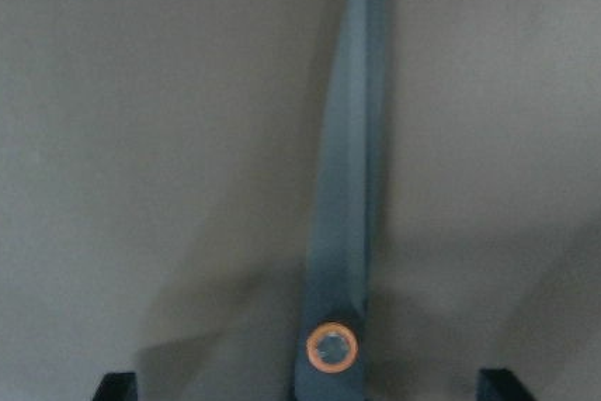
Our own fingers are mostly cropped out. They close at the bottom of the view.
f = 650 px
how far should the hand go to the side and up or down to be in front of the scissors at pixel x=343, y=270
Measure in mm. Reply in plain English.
Shift 7 millimeters to the right and 36 millimeters up.
